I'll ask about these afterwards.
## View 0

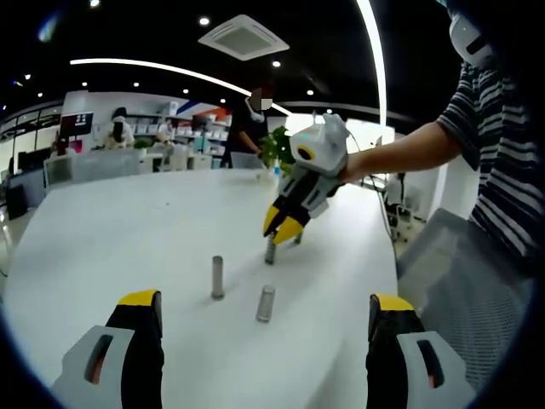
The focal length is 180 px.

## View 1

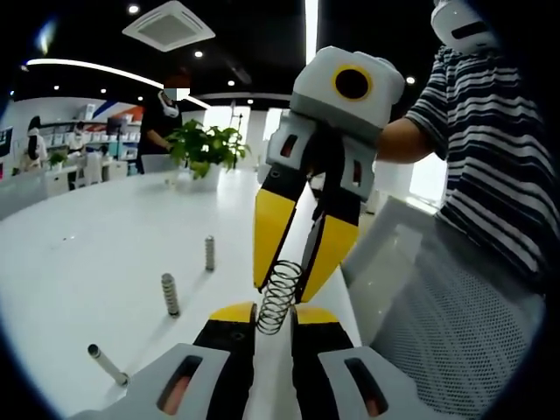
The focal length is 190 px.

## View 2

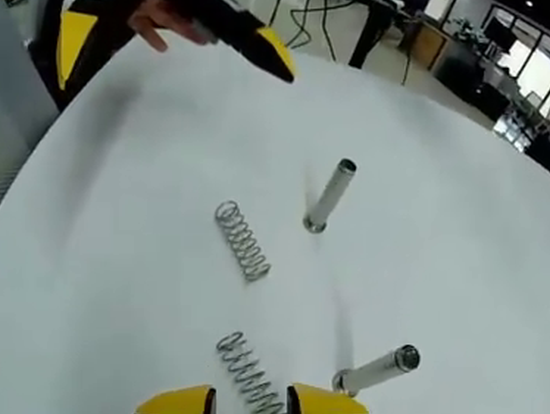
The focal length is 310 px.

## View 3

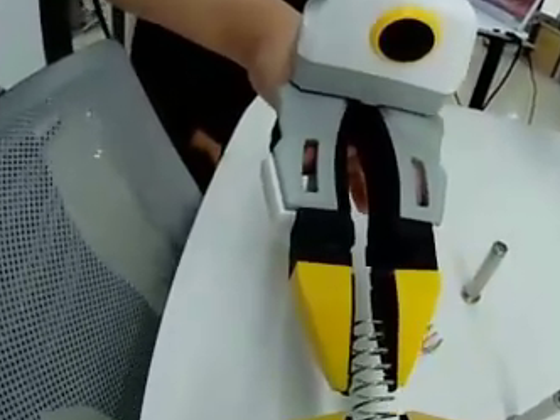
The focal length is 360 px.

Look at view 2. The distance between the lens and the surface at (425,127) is 42.7 centimetres.
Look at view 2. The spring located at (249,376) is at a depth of 13.5 centimetres.
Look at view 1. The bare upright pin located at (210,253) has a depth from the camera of 26.3 centimetres.
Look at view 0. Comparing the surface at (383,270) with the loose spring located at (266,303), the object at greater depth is the surface at (383,270).
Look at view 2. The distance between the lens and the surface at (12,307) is 11.7 centimetres.
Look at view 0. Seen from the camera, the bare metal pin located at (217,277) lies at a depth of 18.5 centimetres.
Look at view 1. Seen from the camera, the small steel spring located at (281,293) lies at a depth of 9.0 centimetres.
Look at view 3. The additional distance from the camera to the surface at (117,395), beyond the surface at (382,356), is 7.9 centimetres.
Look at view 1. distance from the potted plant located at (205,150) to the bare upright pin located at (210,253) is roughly 63.0 centimetres
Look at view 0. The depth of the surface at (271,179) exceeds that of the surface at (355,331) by 99.2 centimetres.
